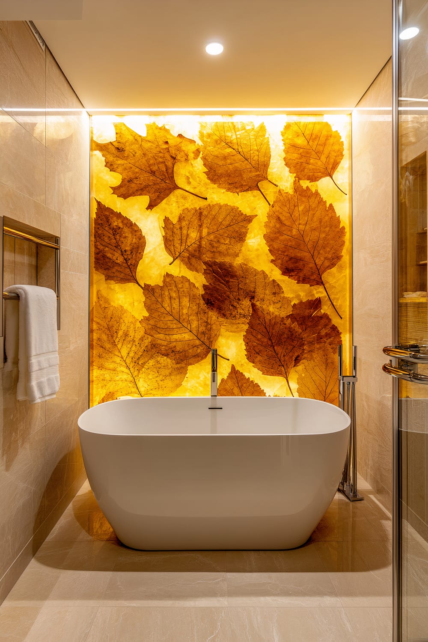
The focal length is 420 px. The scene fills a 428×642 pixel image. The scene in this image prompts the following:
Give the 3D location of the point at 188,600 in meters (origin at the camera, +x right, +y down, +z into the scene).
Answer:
(-0.11, 1.22, 1.85)

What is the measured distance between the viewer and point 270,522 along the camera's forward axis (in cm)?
213

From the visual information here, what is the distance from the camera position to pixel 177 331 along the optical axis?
323 cm

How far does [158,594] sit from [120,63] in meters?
2.84

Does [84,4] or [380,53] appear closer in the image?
[84,4]

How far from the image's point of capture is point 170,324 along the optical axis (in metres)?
3.23

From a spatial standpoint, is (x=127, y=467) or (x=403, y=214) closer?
(x=403, y=214)

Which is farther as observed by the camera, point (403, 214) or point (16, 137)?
point (16, 137)

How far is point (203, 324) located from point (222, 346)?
0.22 metres

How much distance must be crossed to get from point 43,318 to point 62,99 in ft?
4.72

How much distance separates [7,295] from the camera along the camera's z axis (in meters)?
1.89

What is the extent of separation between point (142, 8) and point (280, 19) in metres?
0.69

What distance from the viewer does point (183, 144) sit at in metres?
3.21

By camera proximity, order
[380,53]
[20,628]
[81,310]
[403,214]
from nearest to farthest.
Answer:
1. [403,214]
2. [20,628]
3. [380,53]
4. [81,310]

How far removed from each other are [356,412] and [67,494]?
6.89 ft

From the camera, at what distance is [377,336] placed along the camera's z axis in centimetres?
274

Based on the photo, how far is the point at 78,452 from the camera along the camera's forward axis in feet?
9.66

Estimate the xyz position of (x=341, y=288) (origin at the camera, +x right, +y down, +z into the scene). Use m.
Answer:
(0.98, -0.25, 3.25)

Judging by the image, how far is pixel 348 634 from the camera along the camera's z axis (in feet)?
5.41

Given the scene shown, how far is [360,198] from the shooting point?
9.93ft

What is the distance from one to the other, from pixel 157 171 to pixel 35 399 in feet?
6.51

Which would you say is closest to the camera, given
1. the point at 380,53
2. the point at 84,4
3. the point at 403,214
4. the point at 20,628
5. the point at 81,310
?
the point at 403,214

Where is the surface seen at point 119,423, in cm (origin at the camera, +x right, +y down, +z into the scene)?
(-64, 70, 287)
